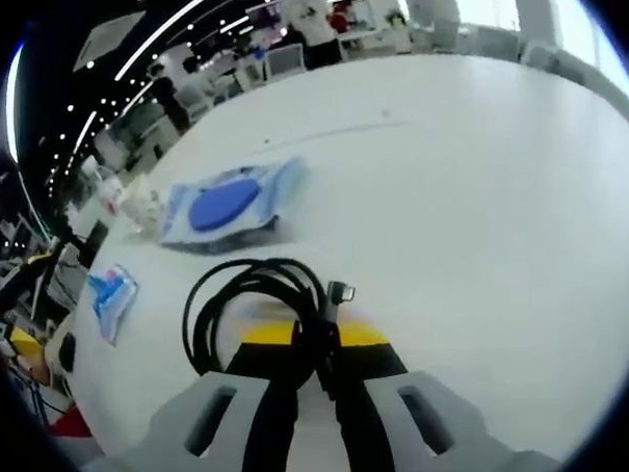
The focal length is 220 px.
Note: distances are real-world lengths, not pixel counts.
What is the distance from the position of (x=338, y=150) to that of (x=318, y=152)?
0.026 m

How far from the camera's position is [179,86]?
1940 mm

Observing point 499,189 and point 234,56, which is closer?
point 499,189

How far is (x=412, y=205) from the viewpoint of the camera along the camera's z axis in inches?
6.71

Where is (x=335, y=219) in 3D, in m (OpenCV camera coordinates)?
(0.018, -0.014, 0.188)

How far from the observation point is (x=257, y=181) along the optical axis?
247 mm

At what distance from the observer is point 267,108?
1.561ft

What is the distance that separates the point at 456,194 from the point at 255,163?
0.263 meters

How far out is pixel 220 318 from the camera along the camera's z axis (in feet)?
0.532

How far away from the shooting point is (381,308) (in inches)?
5.17

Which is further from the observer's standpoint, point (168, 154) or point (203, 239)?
point (168, 154)

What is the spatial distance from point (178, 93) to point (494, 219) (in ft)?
10.338

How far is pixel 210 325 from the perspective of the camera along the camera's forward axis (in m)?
0.159

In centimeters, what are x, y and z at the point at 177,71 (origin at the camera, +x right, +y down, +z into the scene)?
(-213.9, -251.7, 217.3)

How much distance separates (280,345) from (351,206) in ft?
0.458

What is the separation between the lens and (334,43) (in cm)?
165.7

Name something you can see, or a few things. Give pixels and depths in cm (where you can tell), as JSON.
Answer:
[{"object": "blue packet", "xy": [113, 293]}, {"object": "blue disc pack", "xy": [223, 205], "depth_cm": 23.7}, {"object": "coiled black cable", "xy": [251, 304]}]

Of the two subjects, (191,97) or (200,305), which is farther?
(191,97)
